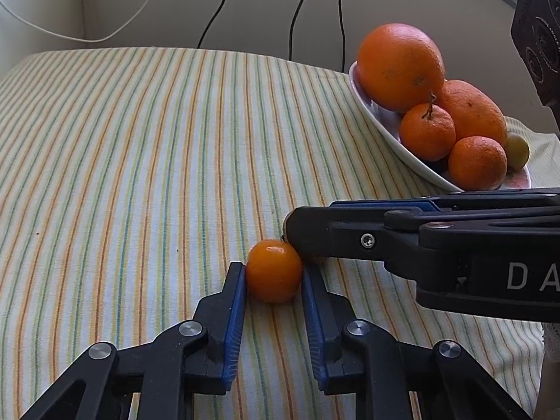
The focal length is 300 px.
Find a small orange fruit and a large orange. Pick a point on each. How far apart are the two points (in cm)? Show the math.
Small orange fruit: pixel (273, 271), depth ≈ 10.7 cm
Large orange: pixel (398, 61), depth ≈ 16.2 cm
Offset in the image plane ≈ 13.4 cm
Depth offset = 16.2 - 10.7 = 5.5 cm
Distance = √(offset in the image plane² + depth offset²) = √(13.4² + 5.5²) = 14.5 cm
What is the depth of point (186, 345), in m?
0.069
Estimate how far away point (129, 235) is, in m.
0.124
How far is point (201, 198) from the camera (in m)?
0.146
